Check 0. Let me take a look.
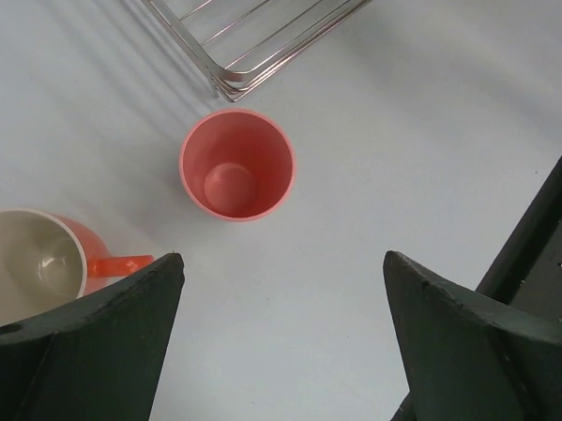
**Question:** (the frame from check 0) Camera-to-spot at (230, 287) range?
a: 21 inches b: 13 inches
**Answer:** b: 13 inches

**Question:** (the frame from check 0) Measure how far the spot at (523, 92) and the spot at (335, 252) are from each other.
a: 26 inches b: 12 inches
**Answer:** b: 12 inches

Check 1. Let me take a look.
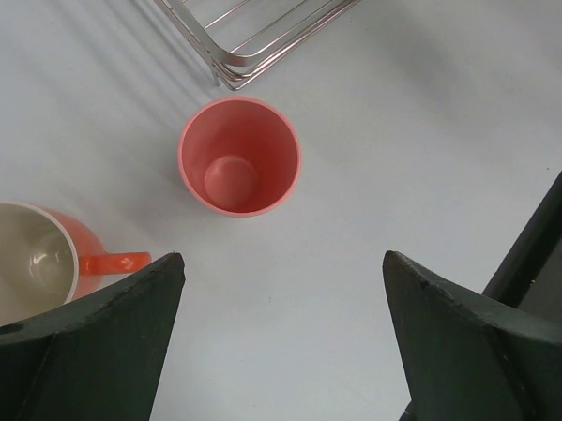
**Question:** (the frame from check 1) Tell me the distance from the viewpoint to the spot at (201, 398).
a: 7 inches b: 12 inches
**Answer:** b: 12 inches

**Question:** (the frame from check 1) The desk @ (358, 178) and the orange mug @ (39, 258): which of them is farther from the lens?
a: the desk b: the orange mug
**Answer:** a: the desk

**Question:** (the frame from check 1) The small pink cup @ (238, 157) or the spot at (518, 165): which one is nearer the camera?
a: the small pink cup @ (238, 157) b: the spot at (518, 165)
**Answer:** a: the small pink cup @ (238, 157)

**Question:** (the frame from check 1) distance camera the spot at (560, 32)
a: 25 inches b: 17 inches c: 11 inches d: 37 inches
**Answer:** b: 17 inches

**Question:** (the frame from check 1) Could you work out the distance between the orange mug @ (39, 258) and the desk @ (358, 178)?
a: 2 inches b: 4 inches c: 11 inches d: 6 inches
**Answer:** c: 11 inches

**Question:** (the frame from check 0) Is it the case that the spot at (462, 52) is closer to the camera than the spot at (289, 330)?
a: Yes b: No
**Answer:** b: No

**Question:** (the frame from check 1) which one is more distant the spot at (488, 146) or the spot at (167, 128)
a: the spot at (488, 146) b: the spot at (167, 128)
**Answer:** a: the spot at (488, 146)

